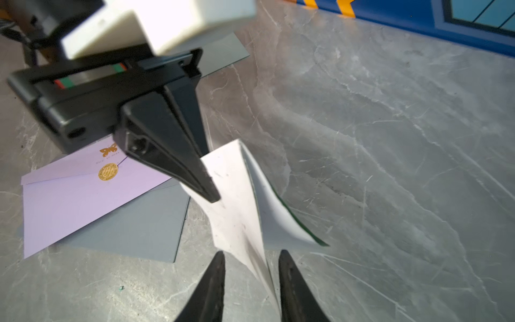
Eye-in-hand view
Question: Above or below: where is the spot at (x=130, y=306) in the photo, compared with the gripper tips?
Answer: The spot at (x=130, y=306) appears below the gripper tips in the photo.

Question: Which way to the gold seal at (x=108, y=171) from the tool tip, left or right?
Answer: That's left.

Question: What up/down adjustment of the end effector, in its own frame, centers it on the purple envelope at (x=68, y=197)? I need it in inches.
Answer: Go 2.4in down.

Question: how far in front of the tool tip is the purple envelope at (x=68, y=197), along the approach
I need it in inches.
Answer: About 4.9in along the axis.

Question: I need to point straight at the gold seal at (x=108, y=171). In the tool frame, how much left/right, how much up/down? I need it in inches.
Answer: You'd move 8.0in left and 1.6in down.

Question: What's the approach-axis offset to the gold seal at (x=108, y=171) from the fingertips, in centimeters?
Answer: About 15.2cm along the axis.

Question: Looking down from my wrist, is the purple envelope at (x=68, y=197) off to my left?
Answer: yes

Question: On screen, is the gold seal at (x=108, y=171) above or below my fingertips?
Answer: In the photo, the gold seal at (x=108, y=171) is above the fingertips.

